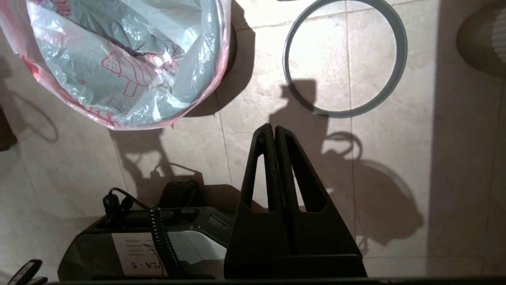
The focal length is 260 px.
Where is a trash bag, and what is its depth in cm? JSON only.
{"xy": [127, 56], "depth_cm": 43.2}
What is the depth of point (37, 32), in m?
0.349
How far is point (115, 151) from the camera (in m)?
0.693
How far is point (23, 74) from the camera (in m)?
0.664
